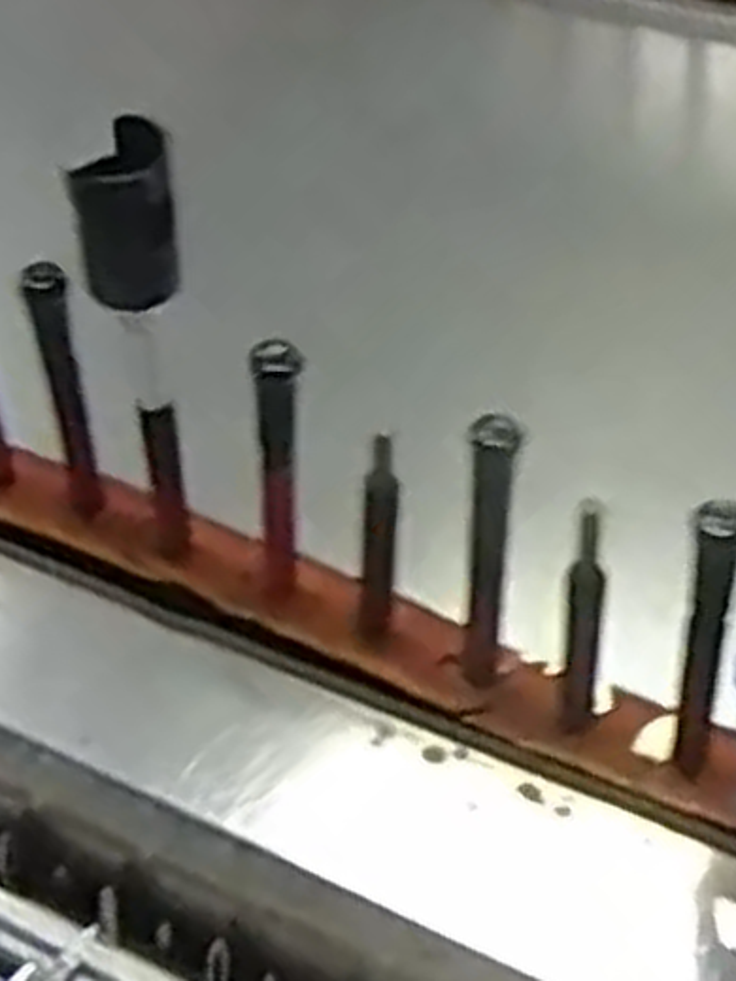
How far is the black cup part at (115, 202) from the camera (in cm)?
57.4
